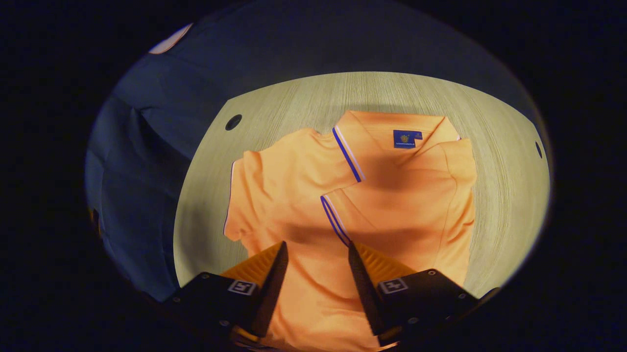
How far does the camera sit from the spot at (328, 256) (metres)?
0.159 metres
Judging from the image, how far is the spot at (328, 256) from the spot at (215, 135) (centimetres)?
38.4 centimetres
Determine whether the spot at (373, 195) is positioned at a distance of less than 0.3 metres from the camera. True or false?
true
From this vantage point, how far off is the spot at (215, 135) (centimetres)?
32.2 centimetres
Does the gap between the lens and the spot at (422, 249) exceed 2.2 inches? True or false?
true
